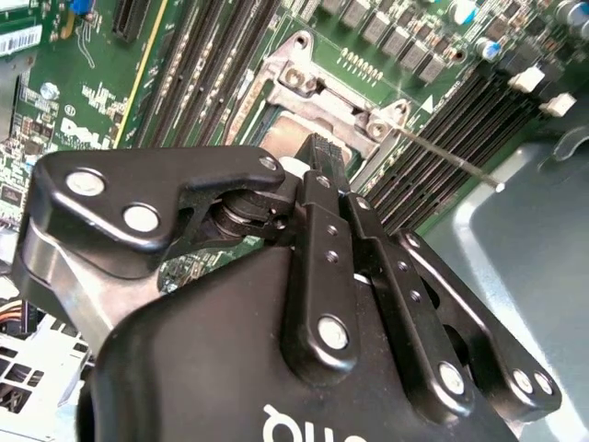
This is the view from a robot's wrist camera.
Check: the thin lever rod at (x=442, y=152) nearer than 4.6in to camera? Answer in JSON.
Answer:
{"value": false}
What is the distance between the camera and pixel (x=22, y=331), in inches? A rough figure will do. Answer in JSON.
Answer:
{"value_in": 9}
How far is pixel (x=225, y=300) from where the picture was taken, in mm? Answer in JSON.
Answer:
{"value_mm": 70}
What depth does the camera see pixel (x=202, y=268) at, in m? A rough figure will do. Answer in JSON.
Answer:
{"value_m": 0.24}
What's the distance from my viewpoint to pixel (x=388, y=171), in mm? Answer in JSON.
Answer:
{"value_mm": 196}
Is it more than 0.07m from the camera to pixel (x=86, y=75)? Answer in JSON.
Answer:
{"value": true}
